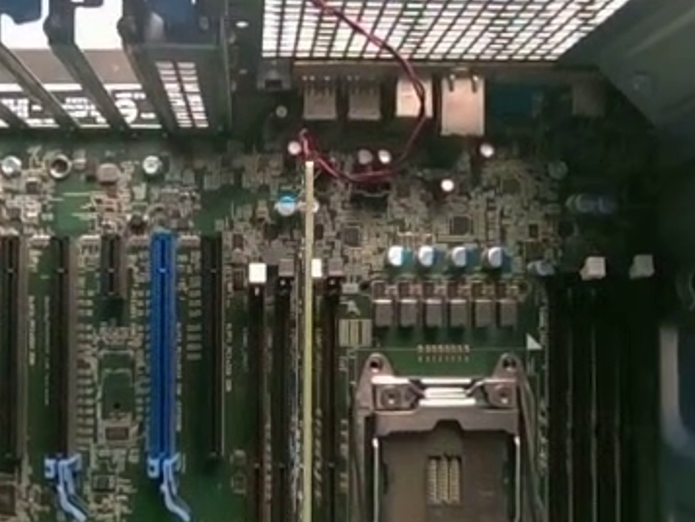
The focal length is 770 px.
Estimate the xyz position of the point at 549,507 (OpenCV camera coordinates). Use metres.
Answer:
(0.084, 0.103, 0.324)

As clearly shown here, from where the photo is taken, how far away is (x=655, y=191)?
0.34m

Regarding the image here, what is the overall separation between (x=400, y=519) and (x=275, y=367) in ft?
0.27

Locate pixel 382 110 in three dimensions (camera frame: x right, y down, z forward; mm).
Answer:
(13, -61, 316)

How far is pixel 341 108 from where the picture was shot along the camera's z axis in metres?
0.32

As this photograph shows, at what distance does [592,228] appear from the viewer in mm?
337

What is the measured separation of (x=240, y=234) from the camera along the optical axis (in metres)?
0.32

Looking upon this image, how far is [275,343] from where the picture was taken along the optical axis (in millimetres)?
314

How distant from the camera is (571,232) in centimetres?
33.5

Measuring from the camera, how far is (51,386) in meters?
0.30

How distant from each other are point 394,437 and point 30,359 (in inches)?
6.04

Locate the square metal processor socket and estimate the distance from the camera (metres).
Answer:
(442, 482), 0.319 metres

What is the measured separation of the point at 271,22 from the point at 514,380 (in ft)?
0.57

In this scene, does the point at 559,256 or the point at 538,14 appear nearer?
the point at 538,14

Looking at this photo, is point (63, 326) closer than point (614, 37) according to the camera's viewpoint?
No

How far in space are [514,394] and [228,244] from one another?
0.13 m

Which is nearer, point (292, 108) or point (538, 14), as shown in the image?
point (538, 14)

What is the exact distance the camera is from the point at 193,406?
1.016 feet
